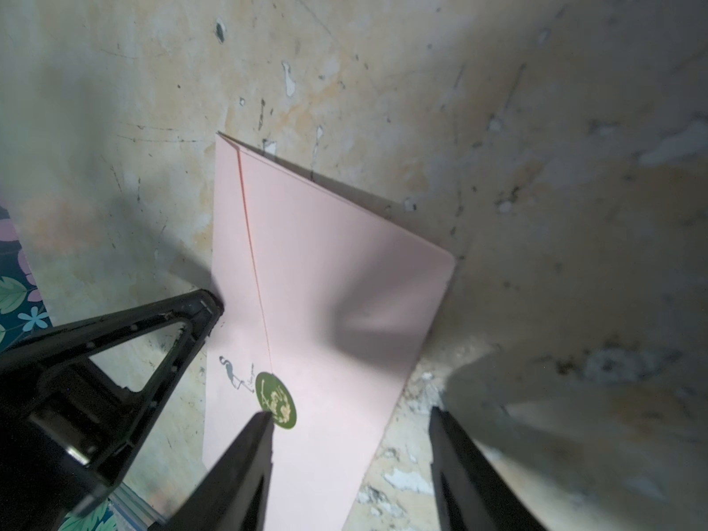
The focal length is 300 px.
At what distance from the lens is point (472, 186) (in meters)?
0.079

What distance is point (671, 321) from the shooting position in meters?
0.066

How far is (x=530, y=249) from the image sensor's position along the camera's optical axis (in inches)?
3.00

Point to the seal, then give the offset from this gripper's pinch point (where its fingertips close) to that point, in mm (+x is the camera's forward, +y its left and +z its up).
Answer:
(276, 400), offset (53, 36, -14)

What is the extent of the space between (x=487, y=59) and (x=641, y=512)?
11.2 centimetres

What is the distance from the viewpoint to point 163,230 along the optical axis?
0.548 ft

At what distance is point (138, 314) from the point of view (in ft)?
0.398

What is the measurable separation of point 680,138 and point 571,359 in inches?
1.94

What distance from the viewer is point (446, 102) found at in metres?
0.077

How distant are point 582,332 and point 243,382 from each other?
0.152 meters

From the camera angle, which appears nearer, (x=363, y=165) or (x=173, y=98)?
(x=363, y=165)

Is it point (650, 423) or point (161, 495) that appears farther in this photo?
point (161, 495)

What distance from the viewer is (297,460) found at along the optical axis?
0.153 m

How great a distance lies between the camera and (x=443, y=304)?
9.1cm

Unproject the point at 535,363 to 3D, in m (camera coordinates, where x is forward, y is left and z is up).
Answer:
(0.082, -0.048, -0.024)

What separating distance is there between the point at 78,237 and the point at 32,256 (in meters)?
0.201

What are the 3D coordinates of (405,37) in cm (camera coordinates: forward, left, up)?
(7.8, -1.3, 5.6)

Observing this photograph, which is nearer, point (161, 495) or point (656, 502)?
point (656, 502)
